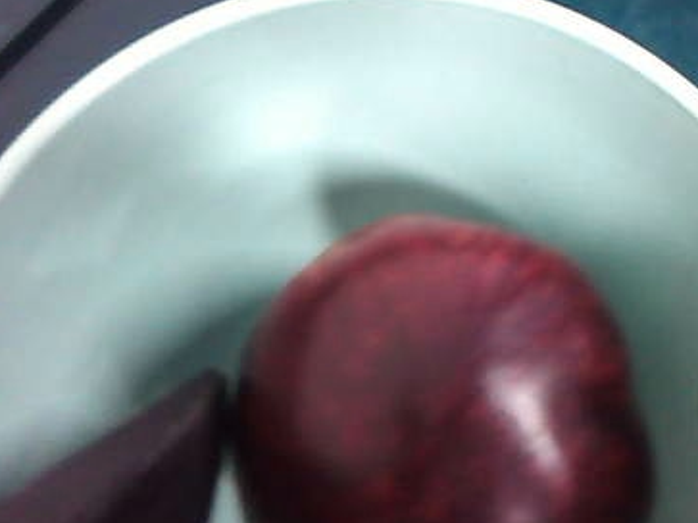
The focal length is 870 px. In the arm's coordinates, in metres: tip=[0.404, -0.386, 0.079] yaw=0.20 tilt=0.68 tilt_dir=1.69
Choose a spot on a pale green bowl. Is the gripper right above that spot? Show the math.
Pale green bowl: pixel (416, 100)
Going straight down, the gripper lands at: (477, 389)
Gap right in the image: about -0.009 m
Gap up in the image: about 0.047 m
Image right, in the arm's axes = (cos(yaw), sin(yaw)) = (cos(0.20), sin(0.20)) = (0.980, 0.199)
Image up, in the arm's axes = (-sin(yaw), cos(yaw)) = (-0.199, 0.980)
Move = gap right * image right + gap up * image up = -0.009 * (0.980, 0.199) + 0.047 * (-0.199, 0.980) = (-0.018, 0.044) m
Goal = tip + move = (0.404, -0.386) + (-0.018, 0.044) = (0.386, -0.342) m
Length of the move = sqrt((-0.018)^2 + 0.044^2) = 0.048 m
Lined up (within 0.02 m)? 0.048 >= 0.02, so no
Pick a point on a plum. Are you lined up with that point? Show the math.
Plum: pixel (445, 429)
Going straight down, the gripper lands at: (477, 389)
Gap right in the image: about -0.005 m
Gap up in the image: about -0.007 m
Image right, in the arm's axes = (cos(yaw), sin(yaw)) = (cos(0.20), sin(0.20)) = (0.980, 0.199)
Image up, in the arm's axes = (-sin(yaw), cos(yaw)) = (-0.199, 0.980)
Move = gap right * image right + gap up * image up = -0.005 * (0.980, 0.199) + (-0.007) * (-0.199, 0.980) = (-0.004, -0.008) m
Goal = tip + move = (0.404, -0.386) + (-0.004, -0.008) = (0.400, -0.394) m
Length of the move = sqrt((-0.004)^2 + (-0.008)^2) = 0.009 m
Lined up (within 0.02 m)? 0.009 < 0.02, so yes
